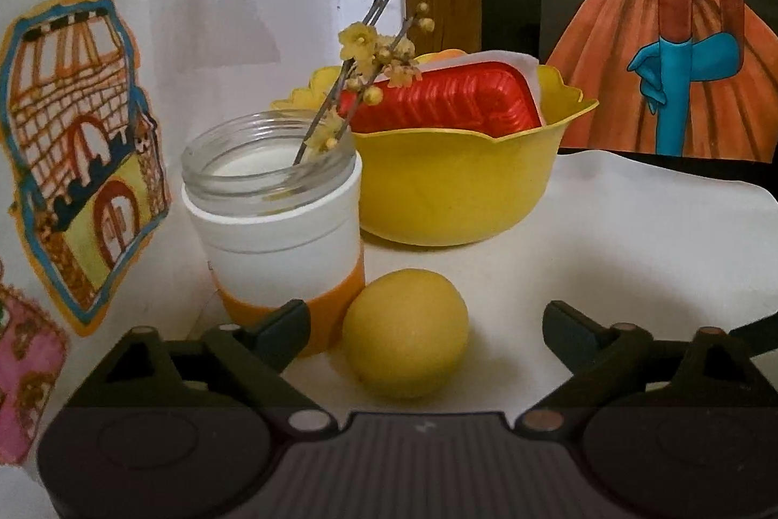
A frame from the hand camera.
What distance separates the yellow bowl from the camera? Roughly 8.4 in.
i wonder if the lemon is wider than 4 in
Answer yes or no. No.
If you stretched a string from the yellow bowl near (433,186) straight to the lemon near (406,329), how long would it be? Roughly 3.4 in.
